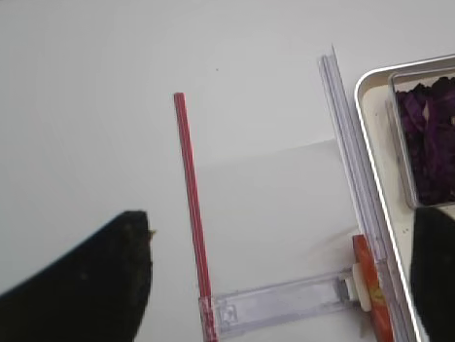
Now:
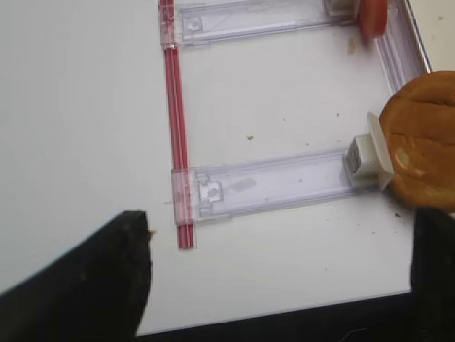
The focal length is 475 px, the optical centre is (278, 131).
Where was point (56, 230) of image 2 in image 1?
out of view
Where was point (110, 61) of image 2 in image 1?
out of view
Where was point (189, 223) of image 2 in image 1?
out of view
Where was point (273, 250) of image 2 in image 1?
out of view
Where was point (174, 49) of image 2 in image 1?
[215, 340]
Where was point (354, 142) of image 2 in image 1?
out of view
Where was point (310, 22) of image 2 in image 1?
[327, 308]
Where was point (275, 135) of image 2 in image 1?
out of view
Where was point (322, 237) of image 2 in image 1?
out of view
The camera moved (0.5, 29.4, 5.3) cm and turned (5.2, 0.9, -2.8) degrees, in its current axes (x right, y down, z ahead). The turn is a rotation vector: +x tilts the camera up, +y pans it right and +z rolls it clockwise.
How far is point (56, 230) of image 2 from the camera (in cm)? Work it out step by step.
In image 1: out of view, so can't triangulate
Depth by eye ≈ 31.9 cm
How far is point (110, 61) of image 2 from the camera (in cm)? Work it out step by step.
In image 1: out of view, so can't triangulate
Depth by eye ≈ 36.8 cm
